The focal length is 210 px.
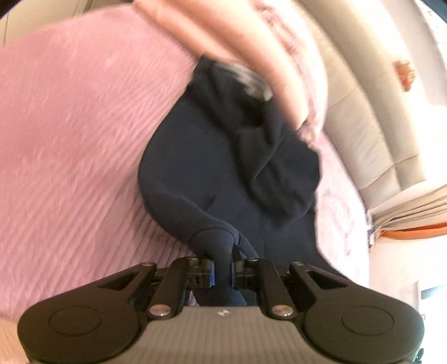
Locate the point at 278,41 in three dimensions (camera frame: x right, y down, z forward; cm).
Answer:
(15.8, -45.0, 46.4)

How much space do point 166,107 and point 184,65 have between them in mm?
171

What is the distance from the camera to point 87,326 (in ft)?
0.137

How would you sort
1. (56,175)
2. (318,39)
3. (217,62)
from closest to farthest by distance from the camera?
(56,175), (217,62), (318,39)

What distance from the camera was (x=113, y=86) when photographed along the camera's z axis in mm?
285

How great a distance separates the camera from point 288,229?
17.89 inches

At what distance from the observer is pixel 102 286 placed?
67 mm

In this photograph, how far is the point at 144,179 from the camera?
0.231 meters

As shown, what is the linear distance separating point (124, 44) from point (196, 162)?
0.319 metres

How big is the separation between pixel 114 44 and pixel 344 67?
960 mm

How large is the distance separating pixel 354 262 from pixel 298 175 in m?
0.691

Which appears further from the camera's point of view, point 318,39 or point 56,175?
point 318,39

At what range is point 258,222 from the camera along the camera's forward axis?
0.399 metres

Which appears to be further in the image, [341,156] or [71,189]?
[341,156]

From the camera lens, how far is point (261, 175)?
409 millimetres

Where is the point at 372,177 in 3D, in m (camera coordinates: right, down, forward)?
(1.009, -0.127, 1.141)

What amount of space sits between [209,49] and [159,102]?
235 mm

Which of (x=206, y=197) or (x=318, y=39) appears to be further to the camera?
(x=318, y=39)

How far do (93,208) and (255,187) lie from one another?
0.290 metres

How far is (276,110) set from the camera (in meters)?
0.432

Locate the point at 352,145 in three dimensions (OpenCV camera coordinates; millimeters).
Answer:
(766, -303, 1030)

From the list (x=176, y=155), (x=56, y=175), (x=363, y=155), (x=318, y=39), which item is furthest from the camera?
(x=363, y=155)

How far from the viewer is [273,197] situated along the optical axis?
0.415 metres
